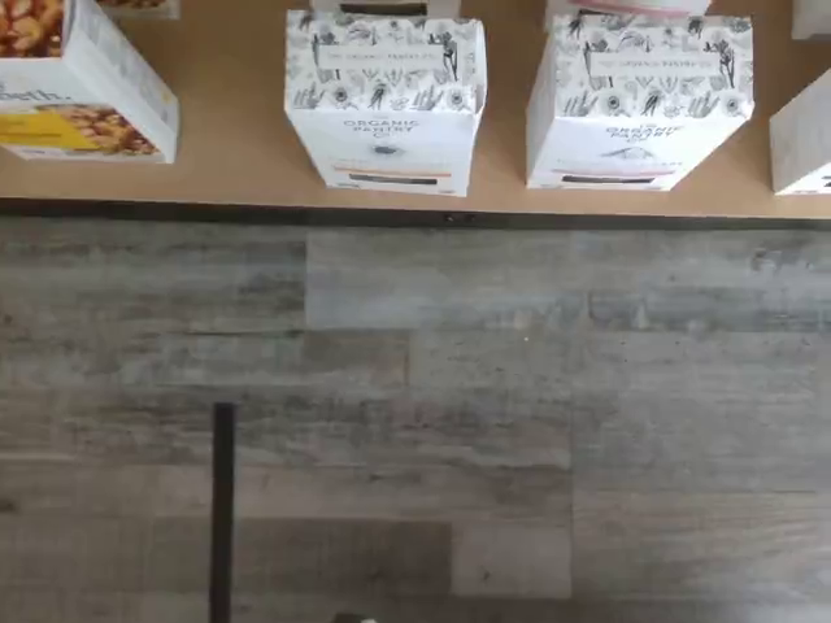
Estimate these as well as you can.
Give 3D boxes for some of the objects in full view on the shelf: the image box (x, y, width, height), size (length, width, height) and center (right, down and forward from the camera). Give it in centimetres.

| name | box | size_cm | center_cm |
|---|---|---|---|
| white patterned box | [527, 14, 227, 177] | [12.3, 6.9, 18.4] | [14.5, -13.7, 57.0] |
| white patterned box | [284, 12, 203, 184] | [12.2, 6.5, 19.2] | [-1.6, -13.7, 57.2] |

